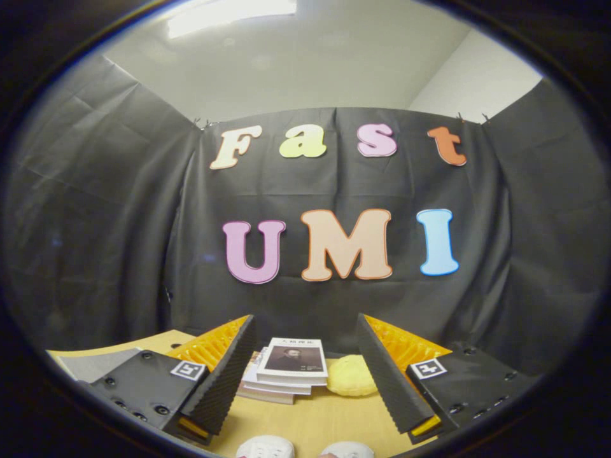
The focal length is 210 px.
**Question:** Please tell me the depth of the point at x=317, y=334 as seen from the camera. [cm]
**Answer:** 78 cm

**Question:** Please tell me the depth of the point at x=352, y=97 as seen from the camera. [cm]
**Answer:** 167 cm

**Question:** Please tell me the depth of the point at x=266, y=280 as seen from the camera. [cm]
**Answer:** 88 cm

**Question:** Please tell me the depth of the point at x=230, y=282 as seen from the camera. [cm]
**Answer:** 92 cm

